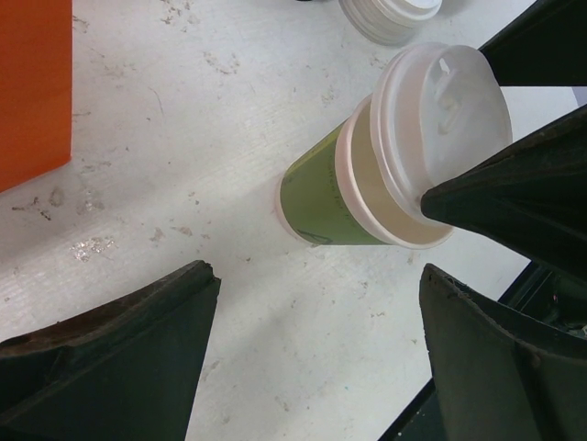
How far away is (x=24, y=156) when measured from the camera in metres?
0.188

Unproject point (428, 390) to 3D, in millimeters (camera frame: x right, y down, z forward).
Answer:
(118, 147, 332)

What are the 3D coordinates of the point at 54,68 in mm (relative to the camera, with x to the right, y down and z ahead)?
(-76, -48, 133)

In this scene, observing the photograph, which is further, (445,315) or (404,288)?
(404,288)

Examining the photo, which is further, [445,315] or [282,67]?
[282,67]

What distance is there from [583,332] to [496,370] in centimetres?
43.6

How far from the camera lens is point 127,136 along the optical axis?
0.818ft

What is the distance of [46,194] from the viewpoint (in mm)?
226

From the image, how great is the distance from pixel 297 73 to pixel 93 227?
0.187m

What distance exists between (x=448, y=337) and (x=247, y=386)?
18.6 cm

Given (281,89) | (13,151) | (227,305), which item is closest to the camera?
(13,151)

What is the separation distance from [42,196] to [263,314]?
14.6 cm

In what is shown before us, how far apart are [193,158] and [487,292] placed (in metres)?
0.311

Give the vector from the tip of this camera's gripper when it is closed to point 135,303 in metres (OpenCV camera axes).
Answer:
(-0.048, 0.002, -0.046)

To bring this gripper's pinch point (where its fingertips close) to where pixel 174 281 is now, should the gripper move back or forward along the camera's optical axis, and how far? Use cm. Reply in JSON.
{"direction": "back", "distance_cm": 2.8}

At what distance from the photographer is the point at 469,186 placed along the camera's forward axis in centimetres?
14.4

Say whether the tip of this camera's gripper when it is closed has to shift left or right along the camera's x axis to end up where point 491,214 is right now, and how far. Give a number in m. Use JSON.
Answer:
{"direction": "right", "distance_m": 0.069}

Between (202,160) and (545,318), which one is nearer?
(202,160)

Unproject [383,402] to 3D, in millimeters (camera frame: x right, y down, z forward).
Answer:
(72, 145, 308)

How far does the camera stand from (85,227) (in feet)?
0.760

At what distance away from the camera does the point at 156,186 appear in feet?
0.829

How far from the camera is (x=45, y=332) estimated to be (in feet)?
0.278

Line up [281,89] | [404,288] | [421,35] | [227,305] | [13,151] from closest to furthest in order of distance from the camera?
[13,151], [227,305], [281,89], [404,288], [421,35]

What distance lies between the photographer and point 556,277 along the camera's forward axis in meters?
0.426

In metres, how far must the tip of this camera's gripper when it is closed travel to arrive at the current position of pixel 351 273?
0.169

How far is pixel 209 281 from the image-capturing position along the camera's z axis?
14.3 centimetres

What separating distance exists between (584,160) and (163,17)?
26.4 centimetres
